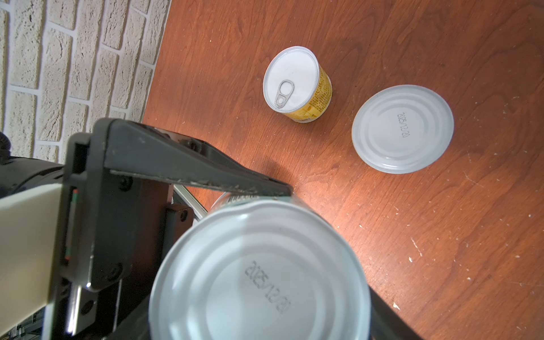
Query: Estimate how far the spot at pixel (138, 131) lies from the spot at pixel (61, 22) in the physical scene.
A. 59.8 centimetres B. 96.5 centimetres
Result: A.
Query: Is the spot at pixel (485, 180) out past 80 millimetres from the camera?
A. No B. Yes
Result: B.
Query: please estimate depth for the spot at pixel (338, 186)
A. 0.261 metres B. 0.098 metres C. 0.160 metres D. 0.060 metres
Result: A.
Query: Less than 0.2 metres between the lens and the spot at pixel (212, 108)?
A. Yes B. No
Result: B.
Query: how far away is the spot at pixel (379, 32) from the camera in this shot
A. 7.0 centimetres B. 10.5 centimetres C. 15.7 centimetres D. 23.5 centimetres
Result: D.
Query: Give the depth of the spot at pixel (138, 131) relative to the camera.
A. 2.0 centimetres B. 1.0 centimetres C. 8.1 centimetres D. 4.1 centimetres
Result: C.
